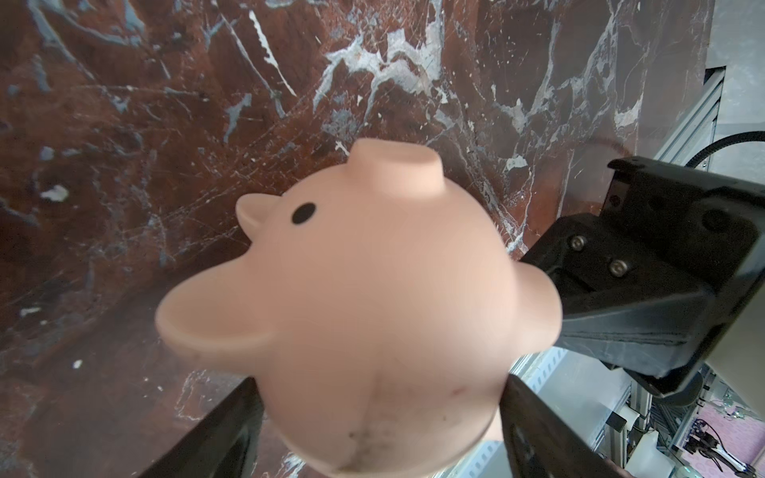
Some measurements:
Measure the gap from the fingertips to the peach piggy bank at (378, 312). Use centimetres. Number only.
4.7
